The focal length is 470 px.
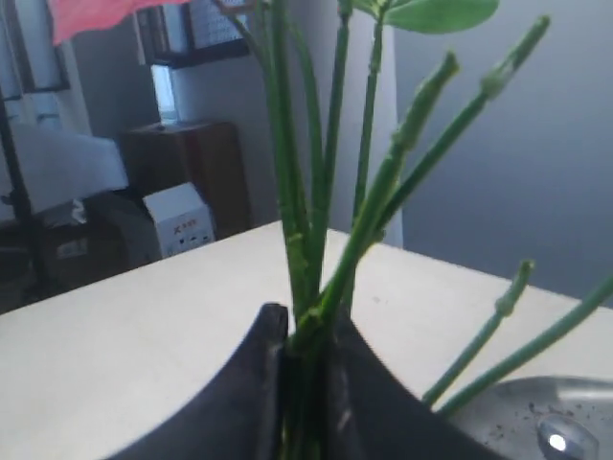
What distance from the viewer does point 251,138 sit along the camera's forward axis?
2063mm

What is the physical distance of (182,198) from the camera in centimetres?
187.1

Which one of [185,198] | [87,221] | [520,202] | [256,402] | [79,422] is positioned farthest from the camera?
[87,221]

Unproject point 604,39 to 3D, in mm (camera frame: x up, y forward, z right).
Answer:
(271, 753, 474)

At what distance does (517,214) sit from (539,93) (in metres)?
0.234

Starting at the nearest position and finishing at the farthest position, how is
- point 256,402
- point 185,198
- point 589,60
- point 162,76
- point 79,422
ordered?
point 256,402 → point 79,422 → point 589,60 → point 185,198 → point 162,76

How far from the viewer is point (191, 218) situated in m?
1.840

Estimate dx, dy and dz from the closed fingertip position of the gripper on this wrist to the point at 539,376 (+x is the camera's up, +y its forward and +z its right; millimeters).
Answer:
(-120, 318, 216)

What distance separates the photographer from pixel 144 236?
1.827 m

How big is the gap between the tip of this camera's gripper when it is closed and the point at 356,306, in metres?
0.541

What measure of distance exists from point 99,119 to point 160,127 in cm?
64.3

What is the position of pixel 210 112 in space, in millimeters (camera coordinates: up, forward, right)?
(492, 2368, -476)

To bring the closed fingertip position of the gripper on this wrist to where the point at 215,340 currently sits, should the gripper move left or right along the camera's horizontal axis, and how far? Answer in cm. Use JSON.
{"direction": "left", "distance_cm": 11.4}

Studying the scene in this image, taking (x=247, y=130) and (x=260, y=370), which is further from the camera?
(x=247, y=130)

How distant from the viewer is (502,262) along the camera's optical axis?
995 mm

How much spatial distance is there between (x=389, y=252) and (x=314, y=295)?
72.0 cm

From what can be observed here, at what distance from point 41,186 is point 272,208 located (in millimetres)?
890

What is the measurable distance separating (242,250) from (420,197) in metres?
0.472

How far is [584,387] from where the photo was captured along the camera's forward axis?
419 millimetres

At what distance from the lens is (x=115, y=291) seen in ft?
2.656

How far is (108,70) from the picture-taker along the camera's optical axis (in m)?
2.704

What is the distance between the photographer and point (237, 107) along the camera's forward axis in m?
2.115

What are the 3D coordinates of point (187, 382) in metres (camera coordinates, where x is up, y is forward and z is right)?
(-0.192, 0.529, -0.132)

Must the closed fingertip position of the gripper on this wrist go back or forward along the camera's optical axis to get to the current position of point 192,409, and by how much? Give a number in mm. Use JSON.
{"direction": "back", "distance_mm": 48}

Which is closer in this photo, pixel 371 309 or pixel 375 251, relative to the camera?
pixel 371 309

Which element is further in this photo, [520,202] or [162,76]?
[162,76]

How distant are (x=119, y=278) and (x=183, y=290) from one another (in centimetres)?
17.2
